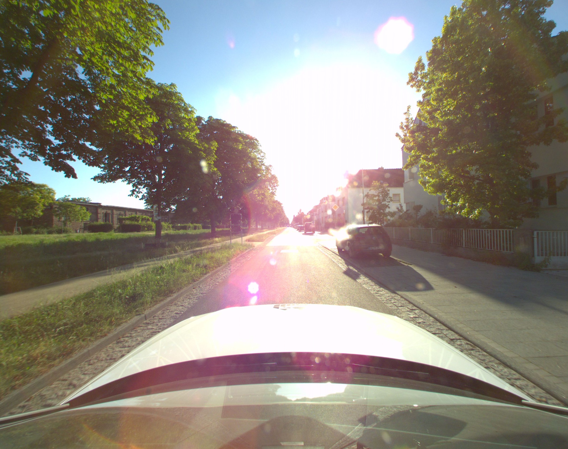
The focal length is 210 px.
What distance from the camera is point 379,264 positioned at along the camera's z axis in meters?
7.64

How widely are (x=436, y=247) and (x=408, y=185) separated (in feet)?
28.4

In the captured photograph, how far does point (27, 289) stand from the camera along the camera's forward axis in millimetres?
4485

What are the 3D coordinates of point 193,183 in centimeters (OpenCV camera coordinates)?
(-827, -342, 1859)

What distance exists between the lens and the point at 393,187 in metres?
35.5

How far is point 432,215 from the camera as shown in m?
11.6

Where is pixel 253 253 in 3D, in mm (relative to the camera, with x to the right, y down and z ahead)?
(-1786, 1590, 11123)

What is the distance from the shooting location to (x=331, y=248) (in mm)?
13540

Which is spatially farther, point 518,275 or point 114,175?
point 114,175

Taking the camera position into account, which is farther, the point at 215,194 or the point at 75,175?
the point at 215,194

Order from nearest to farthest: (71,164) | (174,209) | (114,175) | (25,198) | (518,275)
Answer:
(518,275) < (71,164) < (114,175) < (174,209) < (25,198)

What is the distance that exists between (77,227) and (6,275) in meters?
56.8

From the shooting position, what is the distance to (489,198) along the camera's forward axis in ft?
27.9

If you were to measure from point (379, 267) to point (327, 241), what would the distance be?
1294 cm

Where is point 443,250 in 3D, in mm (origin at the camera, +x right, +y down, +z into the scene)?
(6900, 1196, 9415)

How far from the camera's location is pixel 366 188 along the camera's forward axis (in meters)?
35.7

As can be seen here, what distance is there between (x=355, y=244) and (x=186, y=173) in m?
11.7

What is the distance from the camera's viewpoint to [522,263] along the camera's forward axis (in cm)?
616

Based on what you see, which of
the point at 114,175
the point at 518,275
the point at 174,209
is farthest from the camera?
the point at 174,209

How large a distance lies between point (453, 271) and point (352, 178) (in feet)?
112

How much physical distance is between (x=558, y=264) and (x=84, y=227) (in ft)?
224

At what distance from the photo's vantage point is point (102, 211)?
2062 inches

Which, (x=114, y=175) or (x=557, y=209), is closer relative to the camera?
(x=557, y=209)
